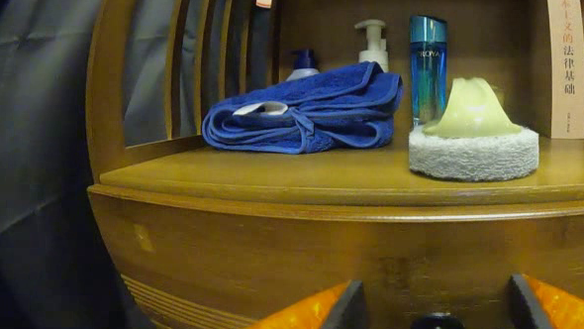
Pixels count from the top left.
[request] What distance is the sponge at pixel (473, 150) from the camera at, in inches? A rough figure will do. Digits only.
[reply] 6
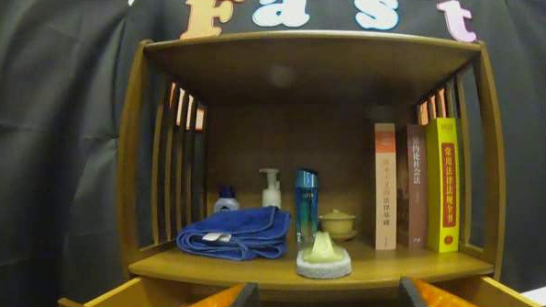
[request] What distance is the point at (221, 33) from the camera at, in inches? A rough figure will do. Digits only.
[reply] 50
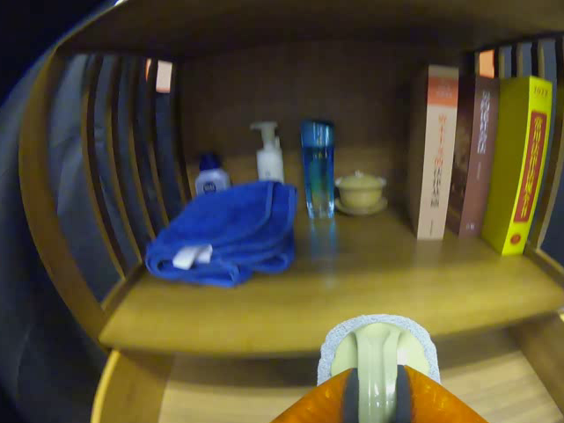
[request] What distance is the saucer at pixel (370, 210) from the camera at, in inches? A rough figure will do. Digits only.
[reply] 20
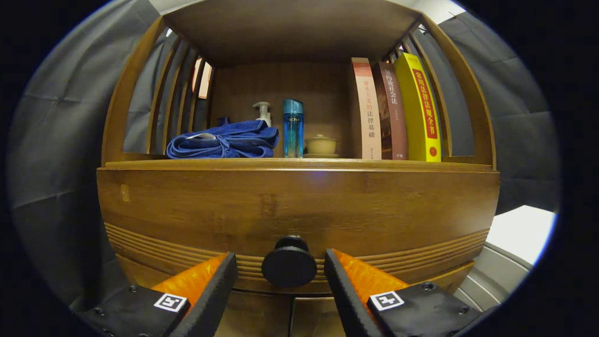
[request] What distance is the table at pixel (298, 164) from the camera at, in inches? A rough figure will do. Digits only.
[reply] 7
